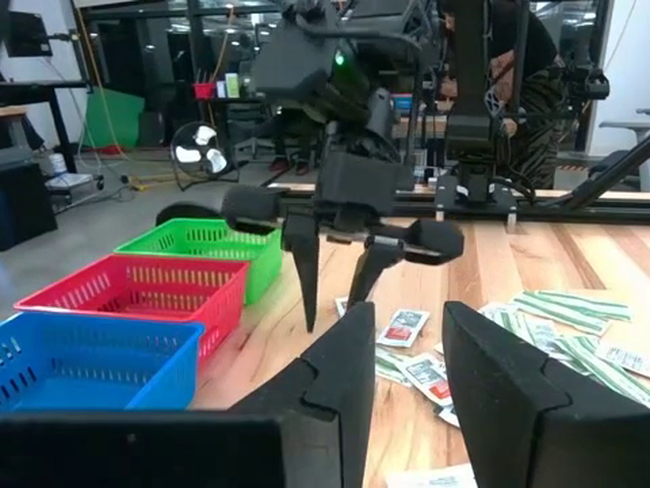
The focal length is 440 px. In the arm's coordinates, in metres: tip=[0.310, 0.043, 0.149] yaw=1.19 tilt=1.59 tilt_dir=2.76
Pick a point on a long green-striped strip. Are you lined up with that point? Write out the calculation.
Long green-striped strip: pixel (532, 305)
Where the gripper would land if it went straight down: below the image
Offset right in the image ≈ 0.141 m
Offset up in the image ≈ 0.294 m
Image right, in the arm's axes = (cos(yaw), sin(yaw)) = (cos(1.19), sin(1.19)) = (0.372, 0.928)
Image up, in the arm's axes = (-sin(yaw), cos(yaw)) = (-0.928, 0.372)
Move = offset right × image right + offset up × image up = 0.141 × (0.372, 0.928) + 0.294 × (-0.928, 0.372) = (-0.220, 0.240) m
Target = tip + move = (0.310, 0.043) + (-0.220, 0.240) = (0.090, 0.283) m
Distance to move = √((-0.220)² + 0.240²) = 0.326 m
Lined up (within 0.02 m)? 0.326 ≥ 0.02, so no
